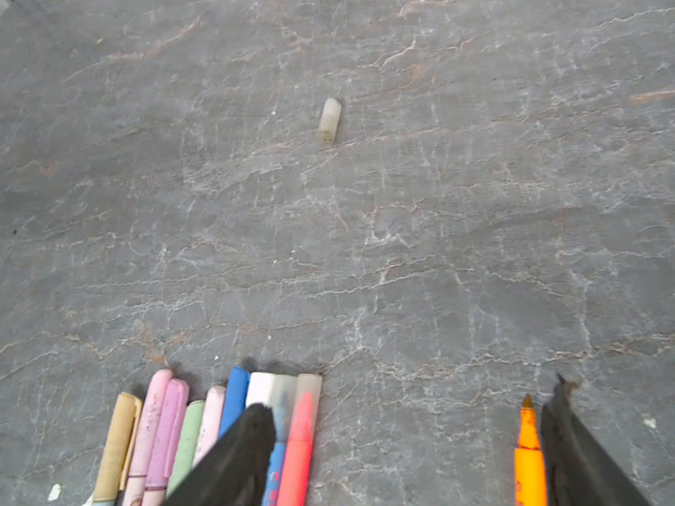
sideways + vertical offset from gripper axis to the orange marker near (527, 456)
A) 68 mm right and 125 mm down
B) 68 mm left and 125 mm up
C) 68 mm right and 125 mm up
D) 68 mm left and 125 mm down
A)
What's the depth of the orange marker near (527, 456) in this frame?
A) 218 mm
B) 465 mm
A)
